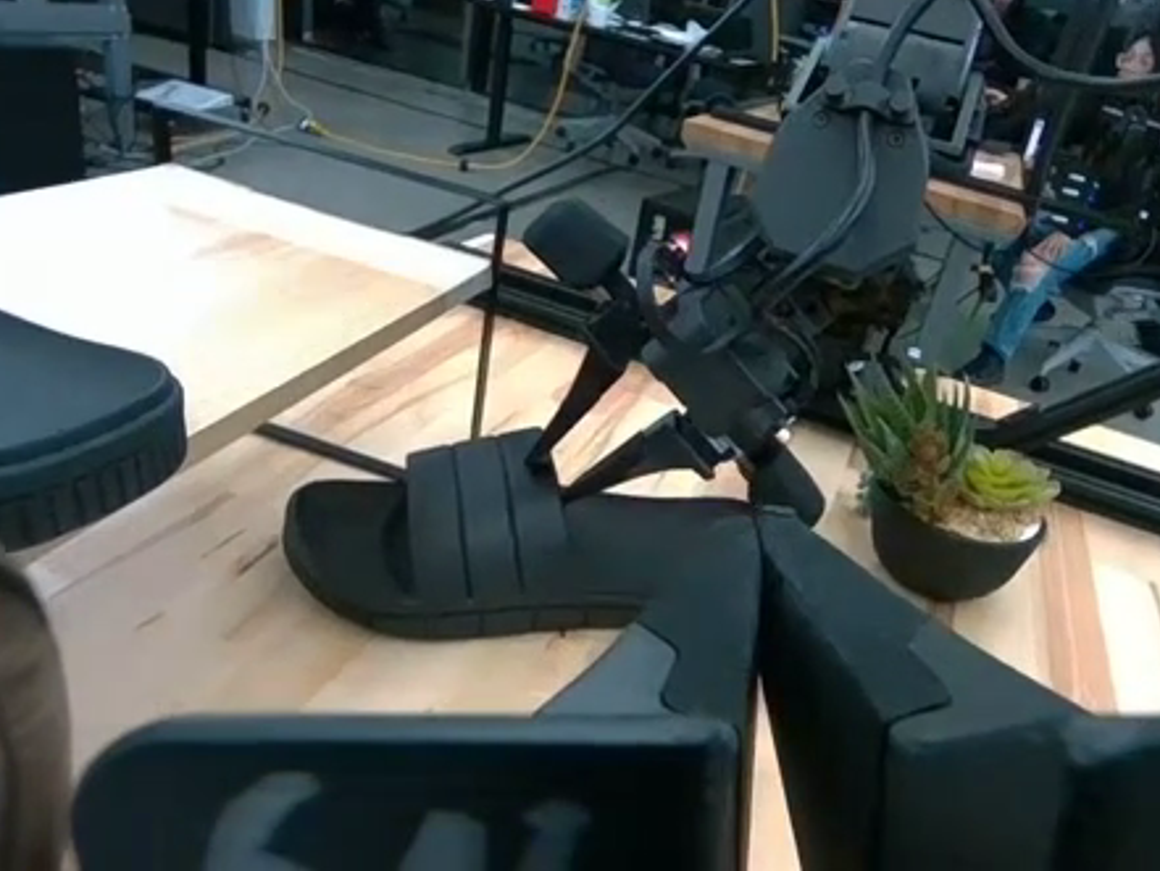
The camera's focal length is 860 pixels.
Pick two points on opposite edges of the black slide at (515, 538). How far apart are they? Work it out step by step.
Real size: about 10.2 cm
Edge pixels: (509, 436), (522, 633)
Size in the image = sqrt((522 - 509)^2 + (633 - 436)^2) = 197 px
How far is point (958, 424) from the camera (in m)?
0.508
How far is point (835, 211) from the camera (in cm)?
32.2
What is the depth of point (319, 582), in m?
0.402
